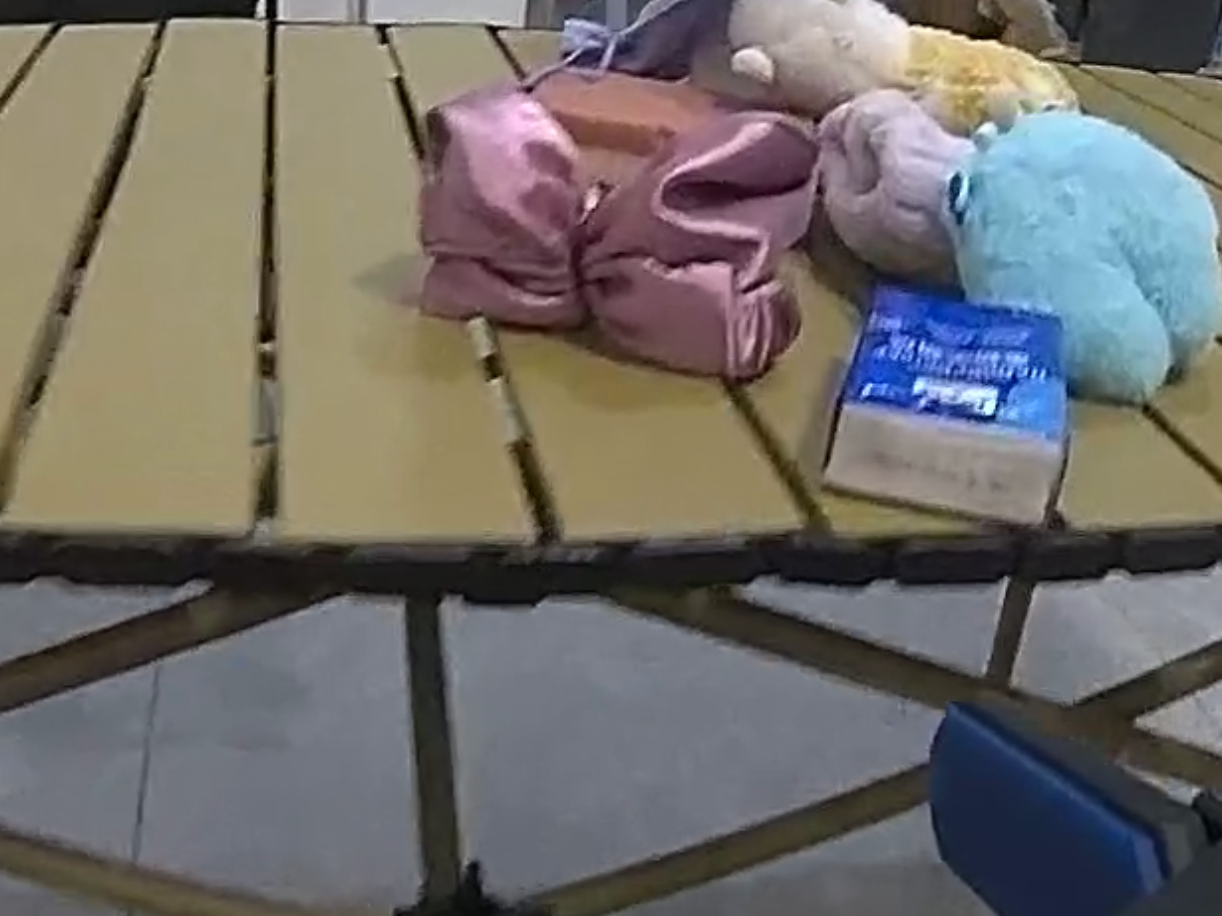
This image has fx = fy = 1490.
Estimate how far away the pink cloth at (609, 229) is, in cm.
39.8
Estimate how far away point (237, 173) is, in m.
0.535
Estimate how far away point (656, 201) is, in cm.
37.0
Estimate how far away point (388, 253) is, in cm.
46.0
